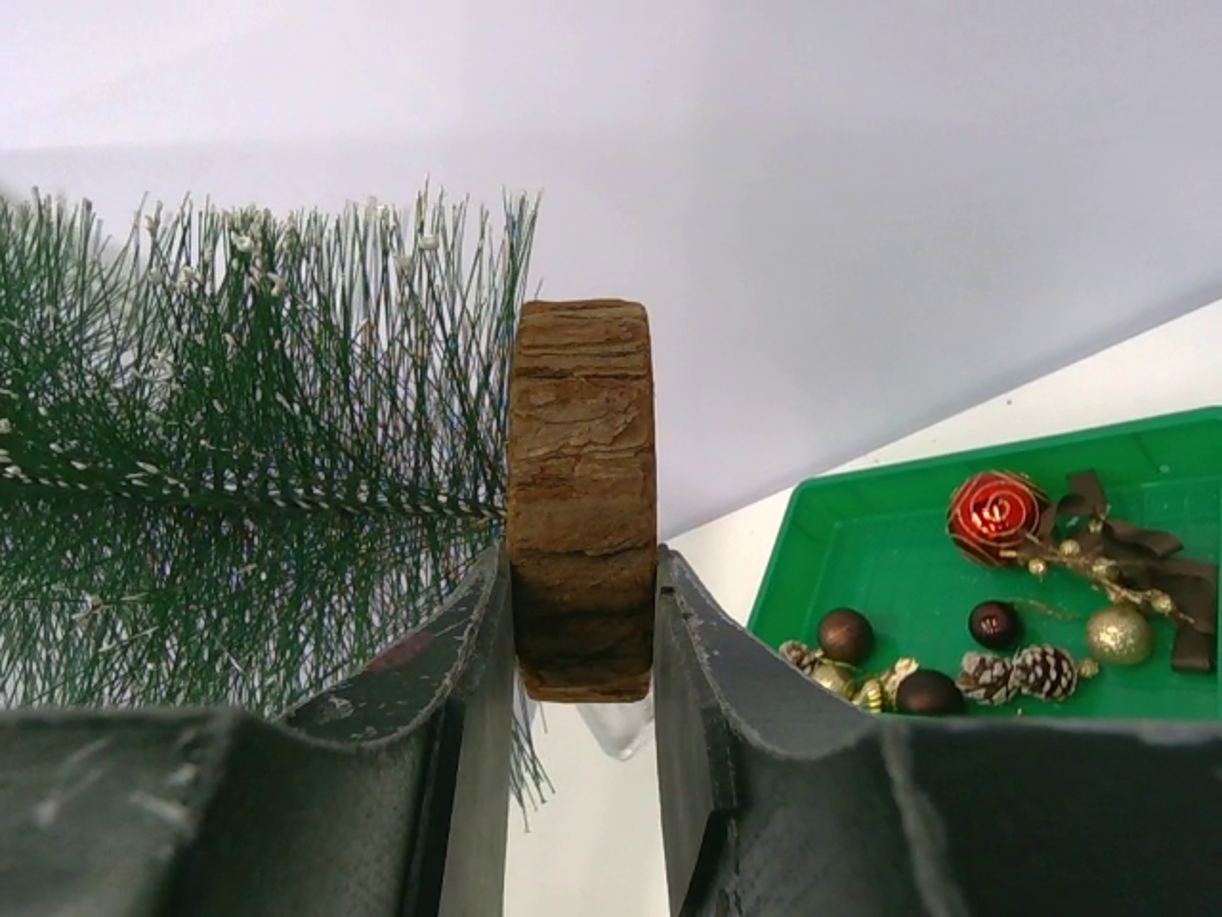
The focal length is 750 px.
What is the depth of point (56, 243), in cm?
16.8
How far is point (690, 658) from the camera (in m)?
0.092
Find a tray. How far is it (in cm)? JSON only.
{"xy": [863, 543], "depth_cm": 73.2}
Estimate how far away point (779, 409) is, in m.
0.809
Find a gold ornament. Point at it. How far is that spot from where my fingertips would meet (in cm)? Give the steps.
Where the fingertips would meet: pixel (592, 566), depth ≈ 14.9 cm
Gold ornament: pixel (1117, 631), depth ≈ 47.8 cm
Ahead = object depth − fingertip depth = 47.8 − 14.9 = 32.9 cm
Right of the fingertips ≈ 33.1 cm
Down from the fingertips ≈ 8.7 cm
Distance = √(ahead² + right² + down²) = √(32.9² + 33.1² + 8.7²) = 47.5 cm
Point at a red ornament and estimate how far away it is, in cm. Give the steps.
Pixel: (995, 514)
Edge pixels: (965, 555), (1022, 474)
Apparent size = √((1022 − 965)² + (555 − 474)²) = 99 px
Real size ≈ 7.5 cm
Depth = focal length × real size / apparent size = 750 × 7.5 / 99 = 56.8 cm
